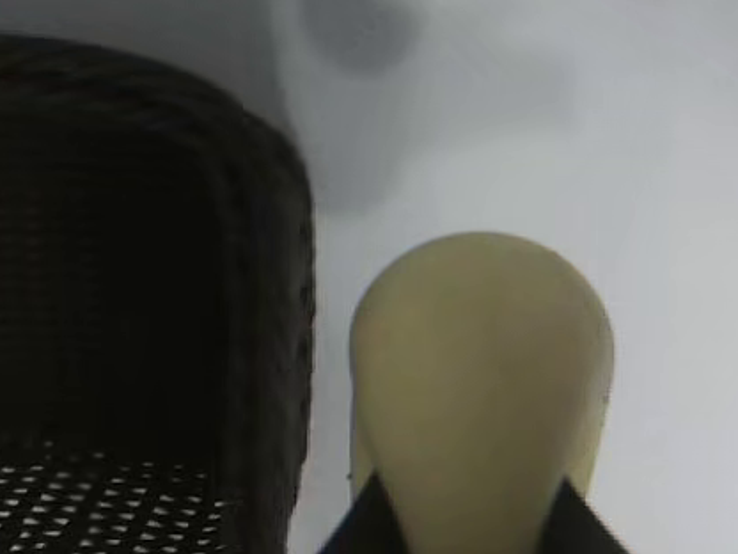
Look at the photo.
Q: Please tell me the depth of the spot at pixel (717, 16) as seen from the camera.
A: It's about 26.0 cm away.
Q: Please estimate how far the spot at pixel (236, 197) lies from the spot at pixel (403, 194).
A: Approximately 10.2 cm.
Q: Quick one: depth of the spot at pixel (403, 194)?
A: Depth: 29.4 cm.
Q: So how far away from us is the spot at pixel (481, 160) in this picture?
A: The spot at pixel (481, 160) sits about 28.6 cm away.
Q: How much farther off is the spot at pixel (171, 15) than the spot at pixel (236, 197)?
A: Roughly 10.2 cm.
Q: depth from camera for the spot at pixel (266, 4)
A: 29.4 cm.
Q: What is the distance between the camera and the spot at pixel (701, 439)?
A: 28.5 cm.
